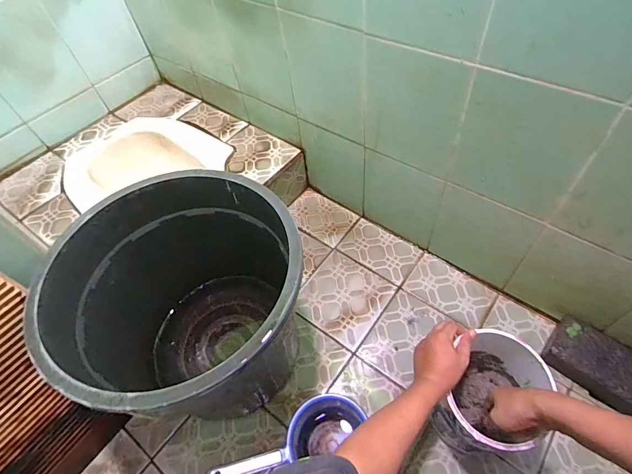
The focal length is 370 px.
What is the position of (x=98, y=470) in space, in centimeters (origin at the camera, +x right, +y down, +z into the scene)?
(-43.3, 46.8, 75.0)

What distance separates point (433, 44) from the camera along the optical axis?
1.866 feet

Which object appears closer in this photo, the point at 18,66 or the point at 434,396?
the point at 434,396

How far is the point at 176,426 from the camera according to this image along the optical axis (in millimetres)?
775

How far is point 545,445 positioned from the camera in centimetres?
70.8

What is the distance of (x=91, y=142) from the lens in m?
1.101

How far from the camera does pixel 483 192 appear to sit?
2.355 feet

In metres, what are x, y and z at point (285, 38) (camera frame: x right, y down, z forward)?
(-0.061, -0.412, 0.762)

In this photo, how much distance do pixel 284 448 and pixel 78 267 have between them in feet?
1.495

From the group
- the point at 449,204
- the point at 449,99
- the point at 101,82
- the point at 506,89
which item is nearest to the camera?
the point at 506,89

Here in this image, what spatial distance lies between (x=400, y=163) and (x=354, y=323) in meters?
0.388

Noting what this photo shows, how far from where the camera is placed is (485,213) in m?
0.755

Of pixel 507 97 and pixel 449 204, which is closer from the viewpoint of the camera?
pixel 507 97

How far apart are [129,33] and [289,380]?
109.4cm

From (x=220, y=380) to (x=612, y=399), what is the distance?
2.595 feet

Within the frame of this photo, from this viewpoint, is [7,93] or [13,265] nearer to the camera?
[13,265]

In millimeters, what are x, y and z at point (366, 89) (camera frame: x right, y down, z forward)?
(101, -290, 717)

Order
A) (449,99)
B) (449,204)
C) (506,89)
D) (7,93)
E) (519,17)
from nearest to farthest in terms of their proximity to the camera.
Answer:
1. (519,17)
2. (506,89)
3. (449,99)
4. (449,204)
5. (7,93)

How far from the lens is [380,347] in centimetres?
83.8

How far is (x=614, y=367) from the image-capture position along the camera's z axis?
2.375 ft

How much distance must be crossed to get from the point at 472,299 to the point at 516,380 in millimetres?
222

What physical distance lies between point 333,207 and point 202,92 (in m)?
0.549

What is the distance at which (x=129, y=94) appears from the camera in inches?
47.43
